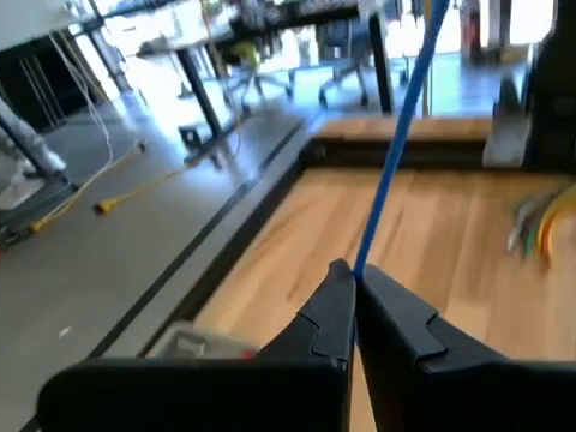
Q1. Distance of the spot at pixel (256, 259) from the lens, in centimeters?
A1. 45.0 centimeters

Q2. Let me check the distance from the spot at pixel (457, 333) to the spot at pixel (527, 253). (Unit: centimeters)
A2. 34.1 centimeters

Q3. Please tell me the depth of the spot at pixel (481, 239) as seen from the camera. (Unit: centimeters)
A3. 37.3 centimeters

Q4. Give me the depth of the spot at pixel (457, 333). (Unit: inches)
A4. 2.5 inches

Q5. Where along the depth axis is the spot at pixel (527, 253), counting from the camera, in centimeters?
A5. 34.5 centimeters

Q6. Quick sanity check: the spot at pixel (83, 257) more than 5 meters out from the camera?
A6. nope

